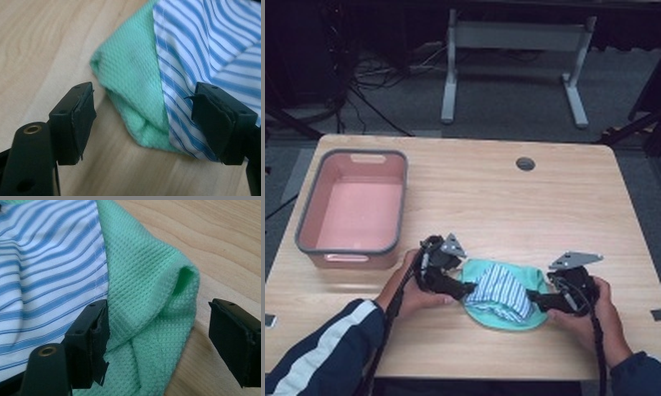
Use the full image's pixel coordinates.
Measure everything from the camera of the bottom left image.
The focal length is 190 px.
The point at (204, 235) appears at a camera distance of 14 centimetres.
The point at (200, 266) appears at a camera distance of 13 centimetres.
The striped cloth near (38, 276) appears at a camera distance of 11 centimetres.
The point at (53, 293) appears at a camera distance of 10 centimetres.
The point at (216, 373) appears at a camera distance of 10 centimetres.
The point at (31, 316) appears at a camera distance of 10 centimetres.
